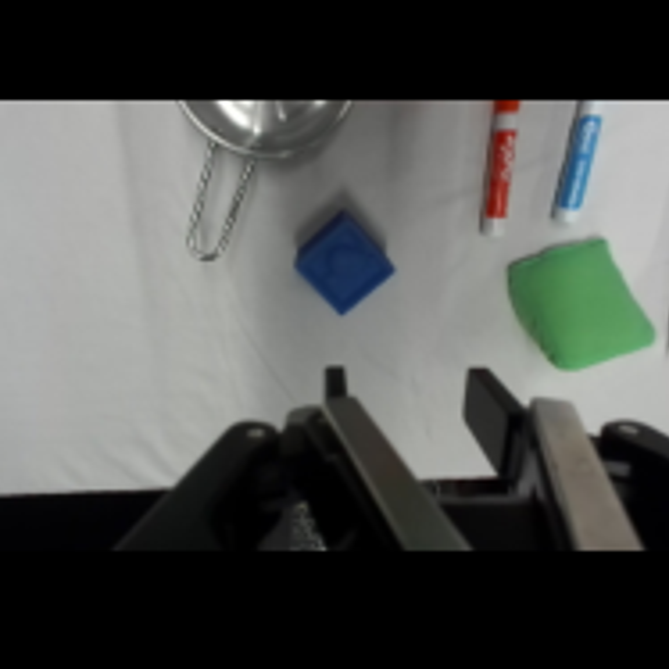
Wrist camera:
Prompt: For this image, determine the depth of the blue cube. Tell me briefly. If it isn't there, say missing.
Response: Maybe 0.333 metres.

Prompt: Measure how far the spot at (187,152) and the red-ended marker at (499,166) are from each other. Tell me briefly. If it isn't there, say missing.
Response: 0.250 metres or so.

